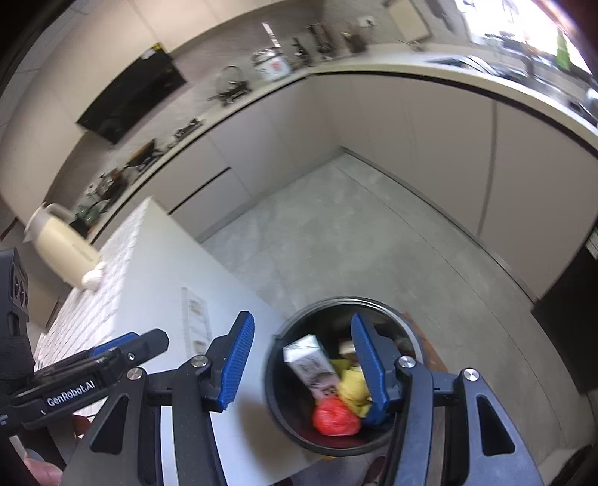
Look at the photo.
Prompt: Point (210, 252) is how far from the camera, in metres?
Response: Roughly 1.740 metres from the viewpoint.

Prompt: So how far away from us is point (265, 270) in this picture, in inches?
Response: I'd say 54.7 inches.

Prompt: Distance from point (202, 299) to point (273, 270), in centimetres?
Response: Approximately 83.9 centimetres.

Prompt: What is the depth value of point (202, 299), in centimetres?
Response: Estimated at 52.3 centimetres.

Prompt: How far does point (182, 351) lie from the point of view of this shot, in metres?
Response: Roughly 0.343 metres.

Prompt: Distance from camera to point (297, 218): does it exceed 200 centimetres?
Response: No

